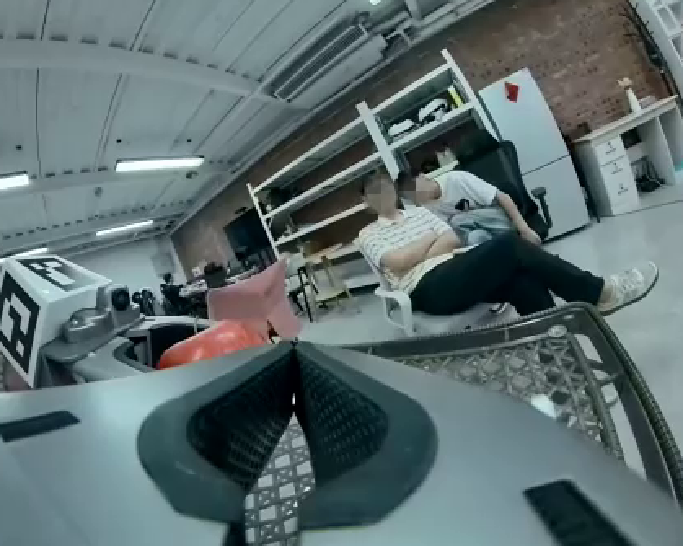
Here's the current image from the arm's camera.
[request] How far away does the apple near column 206, row 341 sit from the point where this was shot? In cm, please.
[reply] 14
[request] Could you estimate how far the point at column 165, row 142 is from the camera? In cm, please.
[reply] 237
[request] Tell me how far into the scene the point at column 155, row 237 sits, measured from the camera. In cm, please.
[reply] 470
[request] please estimate depth for the point at column 103, row 193
In cm, please.
[reply] 264
[request] what depth is the point at column 320, row 170 at
In cm, please.
[reply] 321
[request] Along the viewing direction, how far away is the point at column 165, row 263? In cm, please.
[reply] 482
[request] camera to the point at column 248, row 59 longer than camera to the point at column 304, row 137? (yes/no)
[reply] No.
